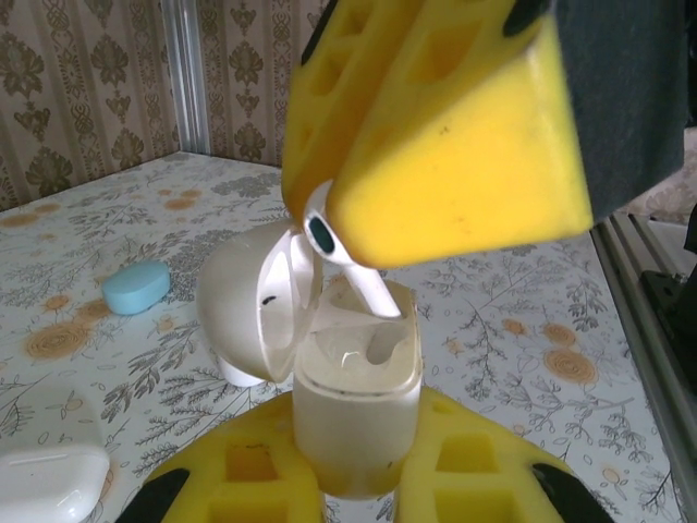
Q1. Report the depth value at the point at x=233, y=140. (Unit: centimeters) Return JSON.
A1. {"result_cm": 81.6}

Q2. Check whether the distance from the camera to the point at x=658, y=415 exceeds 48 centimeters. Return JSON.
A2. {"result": false}

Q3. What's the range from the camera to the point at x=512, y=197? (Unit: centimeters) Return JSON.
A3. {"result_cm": 6.1}

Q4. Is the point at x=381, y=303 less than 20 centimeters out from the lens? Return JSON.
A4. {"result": true}

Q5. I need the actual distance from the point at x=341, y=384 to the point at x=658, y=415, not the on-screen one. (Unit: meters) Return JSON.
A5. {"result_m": 0.330}

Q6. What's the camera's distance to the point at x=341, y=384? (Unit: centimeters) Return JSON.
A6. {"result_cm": 6.0}

